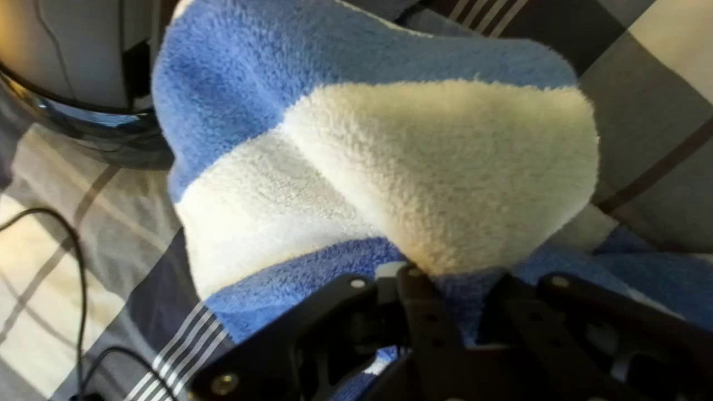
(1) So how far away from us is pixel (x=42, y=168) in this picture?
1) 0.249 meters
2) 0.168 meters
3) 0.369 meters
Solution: 3
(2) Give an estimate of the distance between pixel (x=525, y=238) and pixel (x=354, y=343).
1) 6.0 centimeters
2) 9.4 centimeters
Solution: 1
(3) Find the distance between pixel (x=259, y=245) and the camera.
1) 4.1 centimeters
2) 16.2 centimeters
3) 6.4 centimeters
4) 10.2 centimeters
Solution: 2
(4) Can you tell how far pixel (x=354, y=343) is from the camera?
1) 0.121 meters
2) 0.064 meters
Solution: 1
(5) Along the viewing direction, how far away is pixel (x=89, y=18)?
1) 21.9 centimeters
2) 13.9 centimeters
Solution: 1
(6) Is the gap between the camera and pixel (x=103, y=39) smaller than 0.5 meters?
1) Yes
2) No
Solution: 1
